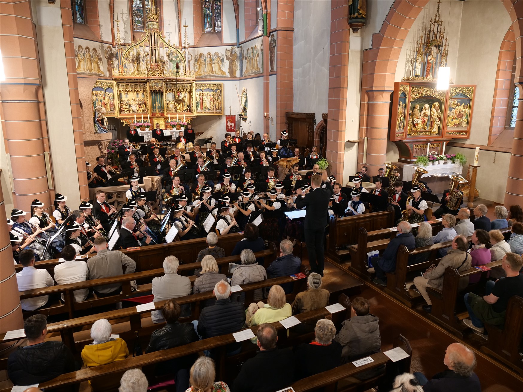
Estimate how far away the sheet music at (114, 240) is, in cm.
635.2
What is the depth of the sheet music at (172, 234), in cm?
665.6
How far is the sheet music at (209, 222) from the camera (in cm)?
742.2
